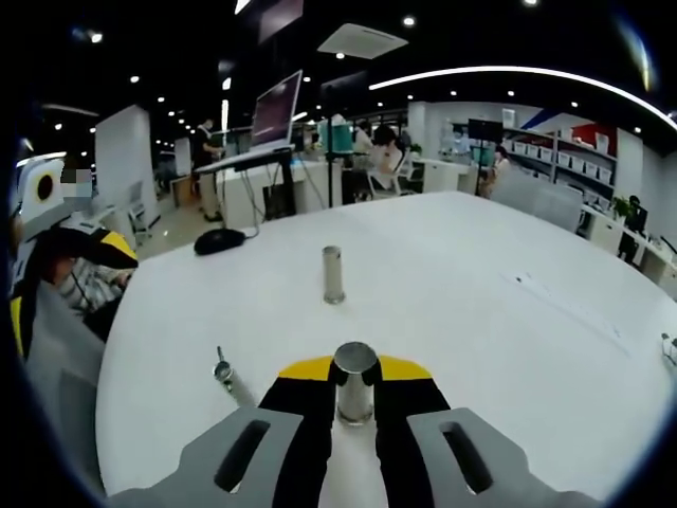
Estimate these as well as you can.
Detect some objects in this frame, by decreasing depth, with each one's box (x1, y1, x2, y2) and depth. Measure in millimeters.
white storage bin: [514, 142, 527, 156], 3174 mm
white office chair: [367, 151, 418, 199], 2242 mm
computer monitor: [251, 71, 303, 151], 579 mm
black computer mouse: [194, 229, 246, 256], 369 mm

